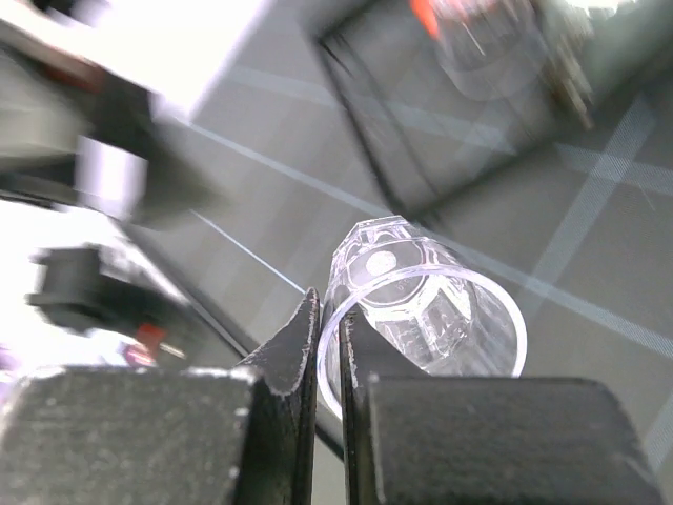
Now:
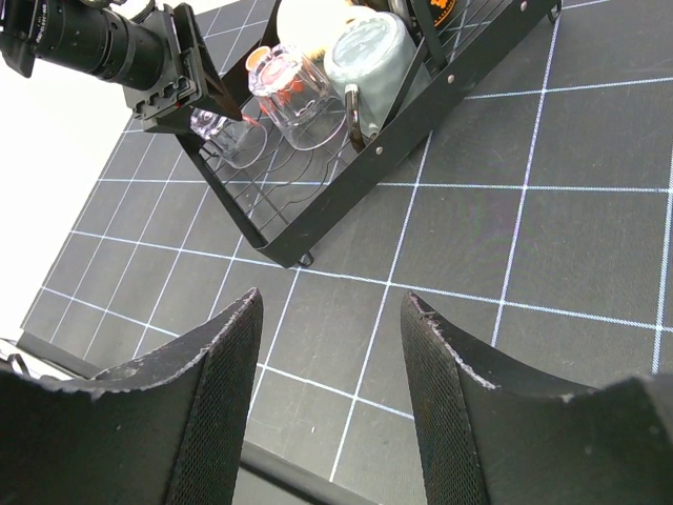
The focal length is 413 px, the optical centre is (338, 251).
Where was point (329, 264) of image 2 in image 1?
[464, 240]
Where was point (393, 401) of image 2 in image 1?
hidden
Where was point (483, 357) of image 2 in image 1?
on the gripper
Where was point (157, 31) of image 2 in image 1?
out of view
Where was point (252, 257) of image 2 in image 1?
[370, 204]
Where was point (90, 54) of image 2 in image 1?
moved
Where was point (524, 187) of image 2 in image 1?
out of view
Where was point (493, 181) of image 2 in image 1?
out of view
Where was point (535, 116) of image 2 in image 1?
out of view
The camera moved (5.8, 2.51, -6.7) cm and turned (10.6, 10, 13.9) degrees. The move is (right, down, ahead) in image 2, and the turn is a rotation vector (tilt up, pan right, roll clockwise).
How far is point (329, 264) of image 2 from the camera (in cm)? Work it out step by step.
Same point in image 1: (464, 240)
Lens distortion: small
With the camera's turn undone = (464, 240) rotated by (-10.6, -10, -13.9) degrees = (393, 295)
Parallax in x = 393 - 329 = 64 px
Pixels from centre = 393 - 338 = 55 px
Depth = (focal length * move right - pixels from centre * move ahead) / parallax = (413 * 5.8 - 55 * (-6.7)) / 64 = (2395.4 - (-368.5)) / 64 = 2763.9 / 64 = 43.2 cm
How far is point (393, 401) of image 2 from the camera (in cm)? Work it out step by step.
Same point in image 1: hidden, so can't triangulate
Estimated depth ~ 34.7 cm
